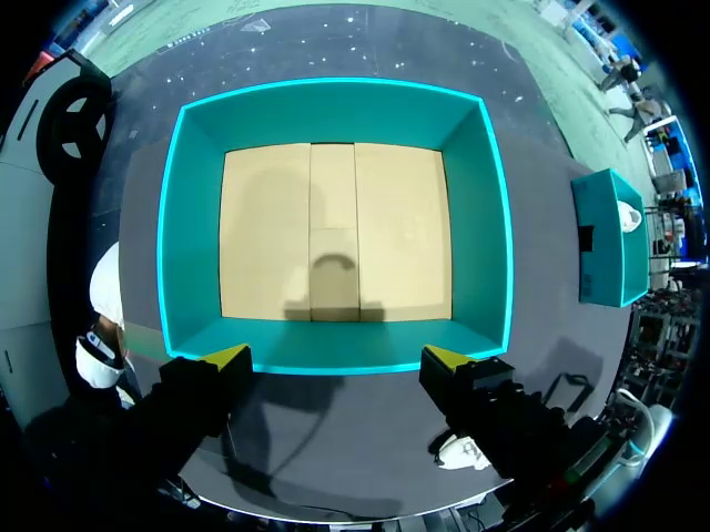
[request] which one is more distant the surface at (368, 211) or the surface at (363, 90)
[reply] The surface at (368, 211).
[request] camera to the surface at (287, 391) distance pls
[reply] Around 33.2 cm.
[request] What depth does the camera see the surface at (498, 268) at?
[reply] Around 21.6 cm.
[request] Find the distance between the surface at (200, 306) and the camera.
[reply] Around 26.4 cm.
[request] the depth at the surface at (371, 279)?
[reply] Around 33.0 cm.
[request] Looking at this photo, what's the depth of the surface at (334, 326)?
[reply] Around 30.8 cm.
